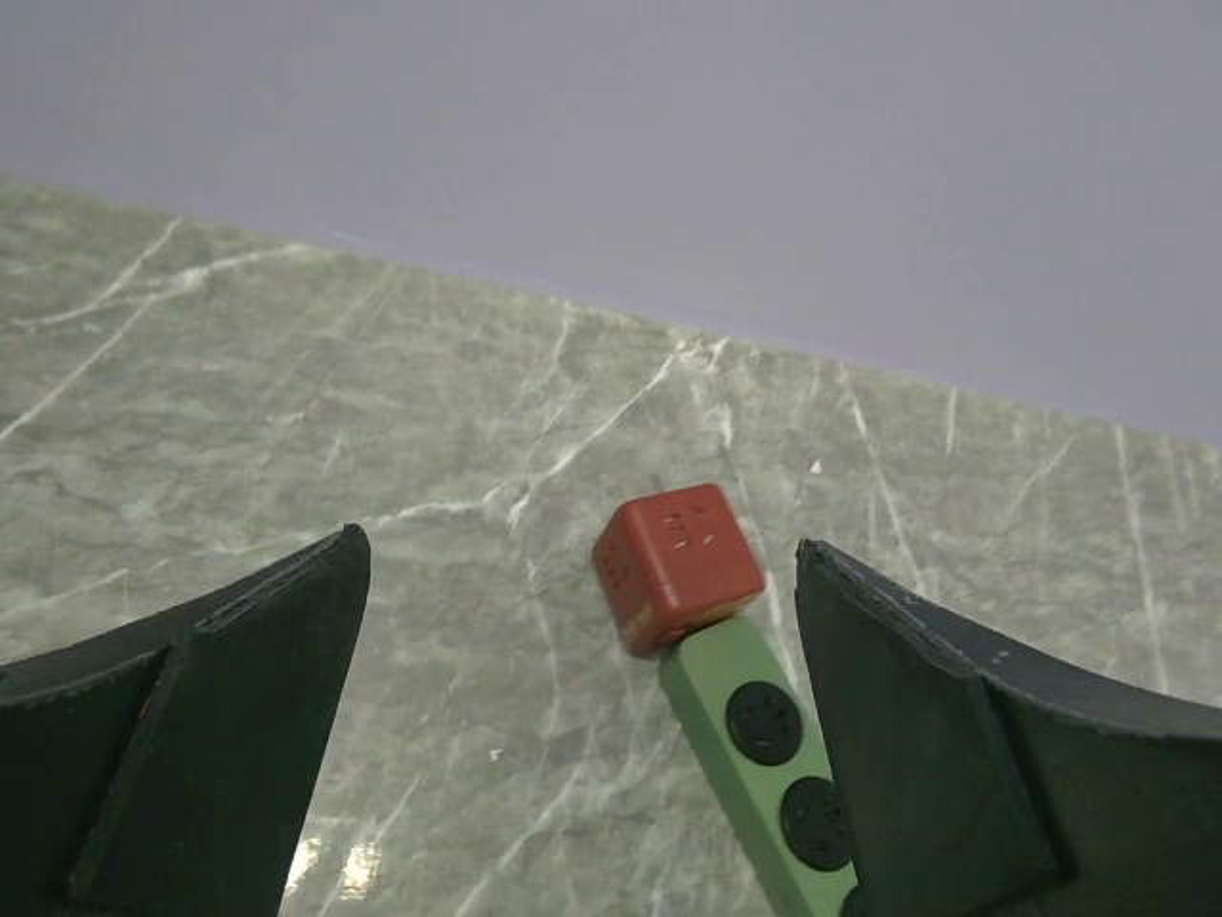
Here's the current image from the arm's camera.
If detections are sorted by top-left-origin y in descending order, which comes first, the green power strip or the red cube near (676,568)?
a: the red cube
b: the green power strip

b

Suppose the image is a map with north at the bottom. Is the green power strip north of the red cube near (676,568)?
a: yes
b: no

a

